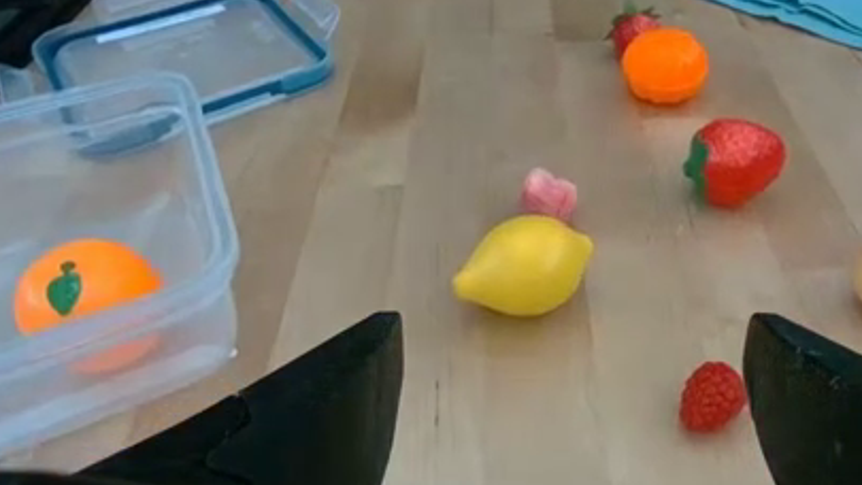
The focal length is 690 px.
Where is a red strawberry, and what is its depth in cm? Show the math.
Location: (714, 388)
Edge pixels: (690, 378), (729, 417)
Size in pixels = sqrt((729 - 690)**2 + (417 - 378)**2) = 55 px
Actual size ~ 2.0 cm
Distance from the camera = focal length * actual size / size in pixels = 690 * 2.0 / 55 = 25.1 cm
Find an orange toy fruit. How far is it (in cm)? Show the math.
Location: (667, 56)
Edge pixels: (622, 65), (707, 65)
Size in pixels = 707 - 622 = 85 px
Actual size ~ 5.2 cm
Distance from the camera = focal length * actual size / size in pixels = 690 * 5.2 / 85 = 42.2 cm
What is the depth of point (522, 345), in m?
0.300
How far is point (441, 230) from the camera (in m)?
0.355
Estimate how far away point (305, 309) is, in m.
0.317
